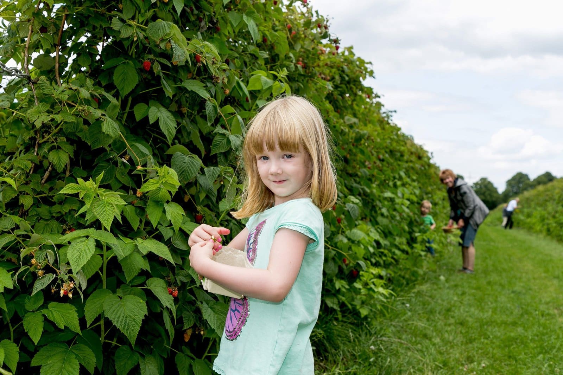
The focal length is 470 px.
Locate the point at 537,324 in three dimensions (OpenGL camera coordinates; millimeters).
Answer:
(2531, -1359, -4668)

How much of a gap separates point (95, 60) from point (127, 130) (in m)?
0.31

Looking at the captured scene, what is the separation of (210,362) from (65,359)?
2.30 ft

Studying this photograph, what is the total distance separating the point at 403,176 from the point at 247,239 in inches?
203

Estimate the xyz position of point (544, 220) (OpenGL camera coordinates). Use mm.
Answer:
(9742, -1210, -17484)

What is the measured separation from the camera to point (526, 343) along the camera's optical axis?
4.09 metres

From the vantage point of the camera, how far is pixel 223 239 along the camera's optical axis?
203cm

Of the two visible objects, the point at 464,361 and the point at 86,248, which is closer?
the point at 86,248

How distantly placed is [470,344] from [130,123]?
334 centimetres

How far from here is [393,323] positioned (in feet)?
12.8

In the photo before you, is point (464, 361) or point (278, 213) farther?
point (464, 361)

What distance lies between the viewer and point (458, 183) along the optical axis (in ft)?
23.6

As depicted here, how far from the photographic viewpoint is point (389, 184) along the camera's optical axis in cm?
573

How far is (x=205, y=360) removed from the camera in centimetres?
187

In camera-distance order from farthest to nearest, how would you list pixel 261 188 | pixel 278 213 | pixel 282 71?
pixel 282 71 → pixel 261 188 → pixel 278 213

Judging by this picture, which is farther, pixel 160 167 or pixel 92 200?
pixel 160 167

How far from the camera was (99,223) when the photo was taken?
5.74 ft

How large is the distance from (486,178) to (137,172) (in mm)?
65211

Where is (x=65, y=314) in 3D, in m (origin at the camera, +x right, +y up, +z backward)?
(-0.65, -0.38, -1.42)

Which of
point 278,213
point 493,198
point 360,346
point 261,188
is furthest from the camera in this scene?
point 493,198

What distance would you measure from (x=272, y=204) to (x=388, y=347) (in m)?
2.23

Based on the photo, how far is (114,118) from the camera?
1.73 m

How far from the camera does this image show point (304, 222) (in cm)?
120
